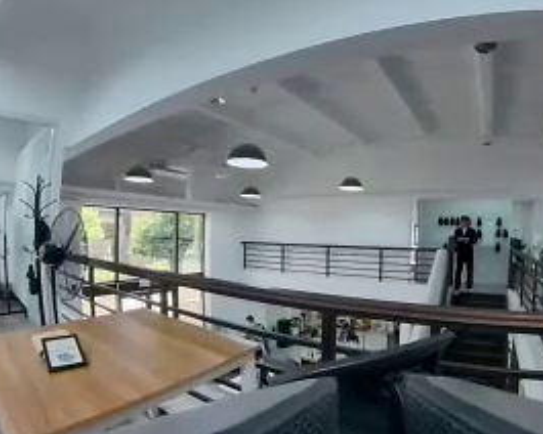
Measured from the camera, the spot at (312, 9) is 1.4 metres away.
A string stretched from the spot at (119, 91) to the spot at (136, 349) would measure 2.3 metres.
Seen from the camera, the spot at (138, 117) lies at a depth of 2.6 metres.
